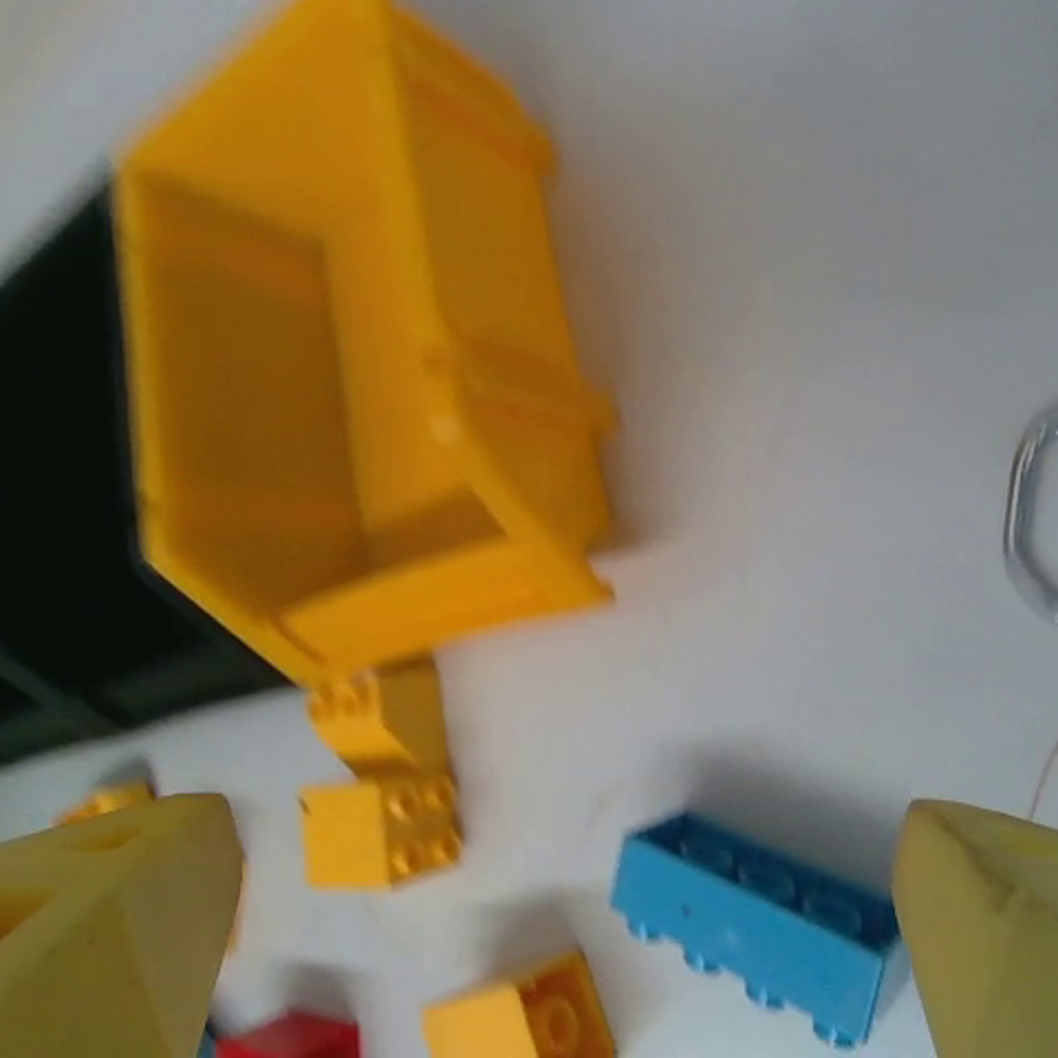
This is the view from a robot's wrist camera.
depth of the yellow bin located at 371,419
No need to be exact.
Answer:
31 centimeters.
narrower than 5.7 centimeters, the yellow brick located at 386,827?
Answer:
Yes.
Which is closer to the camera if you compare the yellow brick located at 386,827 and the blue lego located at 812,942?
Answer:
The blue lego.
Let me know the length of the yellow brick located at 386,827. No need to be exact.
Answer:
5 centimeters.
